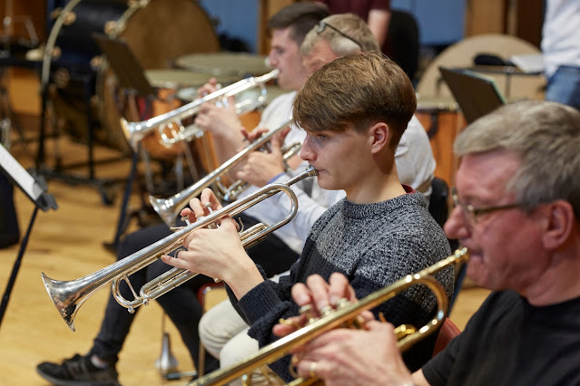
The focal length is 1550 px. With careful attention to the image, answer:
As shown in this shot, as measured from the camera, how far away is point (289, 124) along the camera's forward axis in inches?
189

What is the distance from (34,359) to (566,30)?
284 centimetres

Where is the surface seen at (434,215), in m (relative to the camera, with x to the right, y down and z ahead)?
(0.41, 0.06, 4.38)

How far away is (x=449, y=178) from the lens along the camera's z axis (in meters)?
7.60

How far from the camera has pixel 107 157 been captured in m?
12.4

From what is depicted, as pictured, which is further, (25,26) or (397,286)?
(25,26)

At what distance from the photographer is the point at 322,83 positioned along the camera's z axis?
3098mm

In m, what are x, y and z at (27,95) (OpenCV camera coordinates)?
(-2.55, -0.95, 15.05)

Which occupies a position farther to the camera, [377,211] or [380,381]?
[377,211]

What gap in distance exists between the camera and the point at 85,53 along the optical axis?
10.0 m

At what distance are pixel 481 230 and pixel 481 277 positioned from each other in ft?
0.25

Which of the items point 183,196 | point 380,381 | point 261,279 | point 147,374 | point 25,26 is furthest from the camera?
point 25,26

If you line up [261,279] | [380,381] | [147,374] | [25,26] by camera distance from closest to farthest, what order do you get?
1. [380,381]
2. [261,279]
3. [147,374]
4. [25,26]

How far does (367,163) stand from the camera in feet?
10.4

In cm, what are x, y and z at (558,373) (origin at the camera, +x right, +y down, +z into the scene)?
(37, 25, 212)

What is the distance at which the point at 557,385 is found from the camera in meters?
2.11

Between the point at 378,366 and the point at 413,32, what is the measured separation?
7298 millimetres

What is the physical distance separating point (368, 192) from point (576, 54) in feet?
13.0

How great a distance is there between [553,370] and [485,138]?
0.34 metres

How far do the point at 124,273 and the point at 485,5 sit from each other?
26.4 feet

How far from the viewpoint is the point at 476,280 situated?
2266 millimetres

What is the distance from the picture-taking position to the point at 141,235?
17.0 feet
